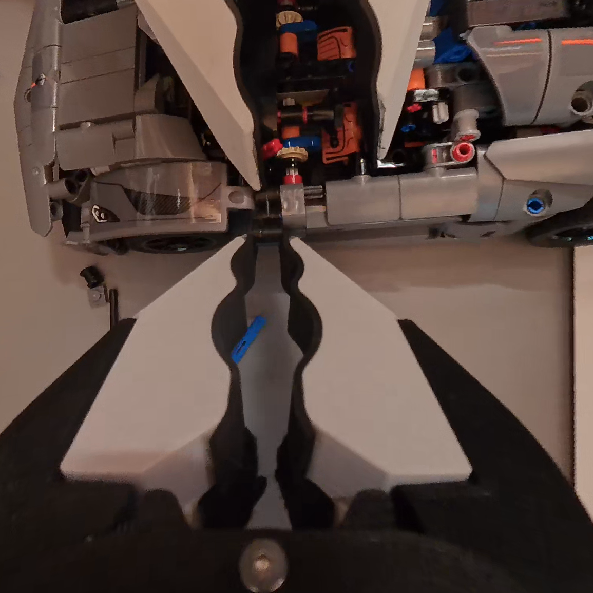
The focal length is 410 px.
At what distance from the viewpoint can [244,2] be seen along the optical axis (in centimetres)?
14.5

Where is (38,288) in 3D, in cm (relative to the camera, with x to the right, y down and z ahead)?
(-12.3, -0.4, 18.7)

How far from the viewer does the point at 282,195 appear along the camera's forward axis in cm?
14.0

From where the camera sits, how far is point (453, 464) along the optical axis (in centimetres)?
6.8

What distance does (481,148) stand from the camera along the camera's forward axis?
0.435 feet

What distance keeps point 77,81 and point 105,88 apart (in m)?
0.01

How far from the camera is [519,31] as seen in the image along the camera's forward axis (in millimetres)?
118

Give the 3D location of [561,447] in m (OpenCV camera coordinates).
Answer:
(0.108, 0.062, 0.182)

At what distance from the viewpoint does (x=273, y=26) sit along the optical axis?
0.15 meters

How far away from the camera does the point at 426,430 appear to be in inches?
2.87

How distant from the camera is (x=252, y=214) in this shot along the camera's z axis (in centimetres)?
14.3

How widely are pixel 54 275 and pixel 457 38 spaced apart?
7.36 inches

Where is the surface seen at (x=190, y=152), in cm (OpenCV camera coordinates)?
(-3.6, -4.9, 13.4)

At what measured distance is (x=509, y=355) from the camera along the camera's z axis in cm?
18.4
